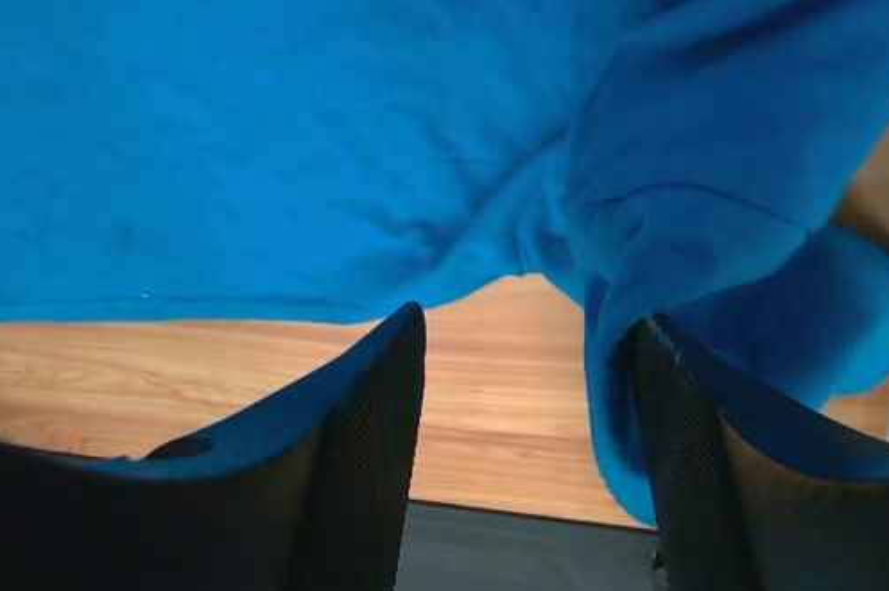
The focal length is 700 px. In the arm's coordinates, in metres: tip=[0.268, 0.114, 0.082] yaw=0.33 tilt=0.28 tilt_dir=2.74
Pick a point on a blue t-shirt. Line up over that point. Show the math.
Blue t-shirt: at (319, 58)
Spot straight below the gripper: (566, 195)
Offset right in the picture ~ -0.076 m
Offset up in the picture ~ 0.023 m
Picture right, in the arm's axes = (cos(yaw), sin(yaw)) = (cos(0.33), sin(0.33)) = (0.946, 0.324)
Picture up, in the arm's axes = (-sin(yaw), cos(yaw)) = (-0.324, 0.946)
Move = offset right * picture right + offset up * picture up = -0.076 * (0.946, 0.324) + 0.023 * (-0.324, 0.946) = (-0.079, -0.003) m
Goal = tip + move = (0.268, 0.114) + (-0.079, -0.003) = (0.189, 0.111) m
Distance to move = sqrt((-0.079)**2 + (-0.003)**2) = 0.079 m
Lined up already (within 0.02 m)? 0.079 >= 0.02, so no
